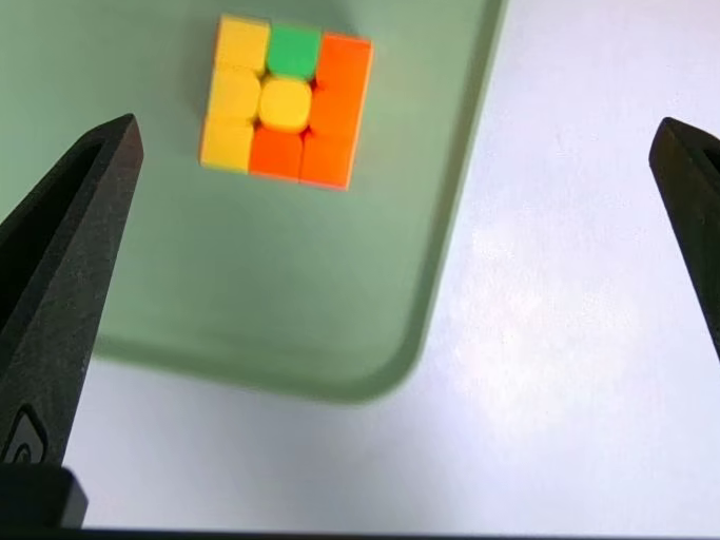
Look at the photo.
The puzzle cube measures 56 mm across.
